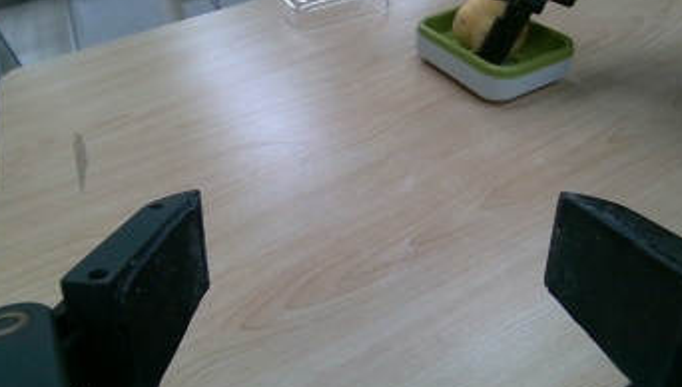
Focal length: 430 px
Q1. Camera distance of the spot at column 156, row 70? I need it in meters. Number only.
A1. 0.489

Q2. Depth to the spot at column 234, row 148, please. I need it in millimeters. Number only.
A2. 372

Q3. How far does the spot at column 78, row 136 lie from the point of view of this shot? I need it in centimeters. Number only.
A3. 40.8

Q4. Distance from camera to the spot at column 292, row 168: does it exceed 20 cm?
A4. yep

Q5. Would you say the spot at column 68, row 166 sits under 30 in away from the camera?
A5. yep

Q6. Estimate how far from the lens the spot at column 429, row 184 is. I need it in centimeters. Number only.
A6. 32.1

